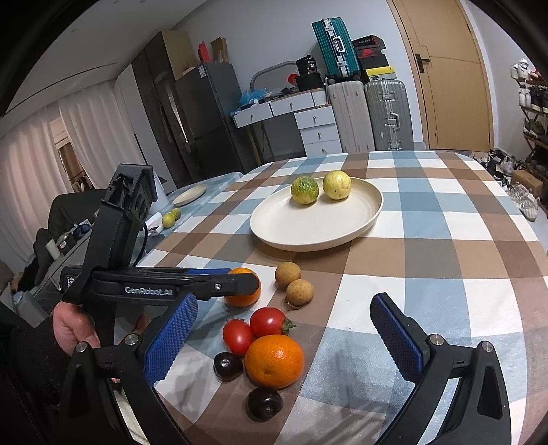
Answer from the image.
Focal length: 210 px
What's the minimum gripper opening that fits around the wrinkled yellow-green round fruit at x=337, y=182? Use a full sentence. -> The wrinkled yellow-green round fruit at x=337, y=182 is approximately 46 mm in width.
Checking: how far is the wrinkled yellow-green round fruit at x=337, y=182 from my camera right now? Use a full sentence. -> The wrinkled yellow-green round fruit at x=337, y=182 lies at roughly 317 mm from the camera.
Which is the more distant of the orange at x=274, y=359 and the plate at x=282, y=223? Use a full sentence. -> From the camera's viewpoint, the farther of the orange at x=274, y=359 and the plate at x=282, y=223 is the plate.
